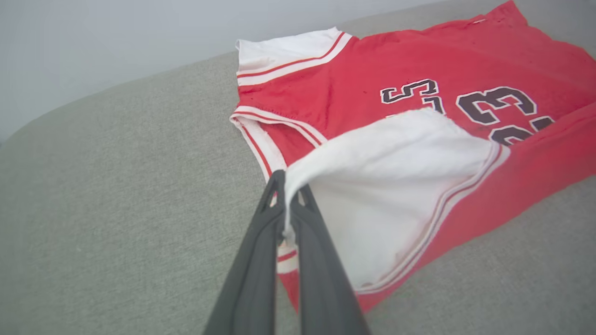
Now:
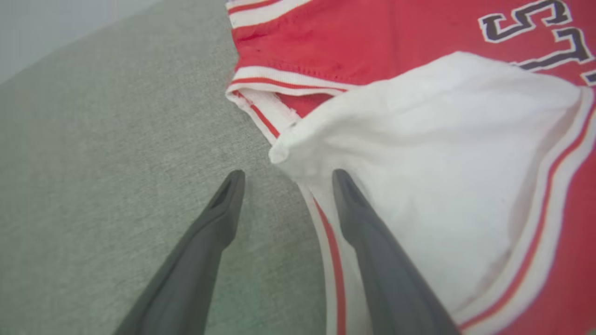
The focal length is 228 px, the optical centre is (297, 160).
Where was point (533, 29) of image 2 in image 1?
[411, 96]
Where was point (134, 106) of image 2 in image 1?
[172, 124]
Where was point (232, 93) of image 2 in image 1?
[232, 118]
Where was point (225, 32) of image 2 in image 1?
[233, 87]
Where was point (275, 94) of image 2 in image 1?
[257, 121]
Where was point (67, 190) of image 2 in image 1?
[122, 168]
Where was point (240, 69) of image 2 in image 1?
[239, 106]
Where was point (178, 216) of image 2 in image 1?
[192, 184]
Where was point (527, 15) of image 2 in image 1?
[411, 88]
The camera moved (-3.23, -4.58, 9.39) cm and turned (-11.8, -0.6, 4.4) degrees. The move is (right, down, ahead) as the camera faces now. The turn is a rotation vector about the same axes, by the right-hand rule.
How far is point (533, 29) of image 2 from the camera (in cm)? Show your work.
Same point in image 1: (411, 96)
Lens distortion: too large to triangulate
Depth ~ 14.0 cm
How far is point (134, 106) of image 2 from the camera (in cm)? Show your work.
Same point in image 1: (172, 124)
Lens distortion: small
Without the rotation = (172, 124) rotated by (11.8, 0.6, -4.4) degrees = (164, 84)
Disparity in x = 164 - 134 = 30 px
Pixels from centre = 164 - 297 = -133 px
Depth = (focal length * move right - pixels from centre * move ahead) / disparity = (228 * (-3.23) - (-133) * 9.39) / 30 = (-736.44 - (-1248.87)) / 30 = 512.43 / 30 = 17.1 cm
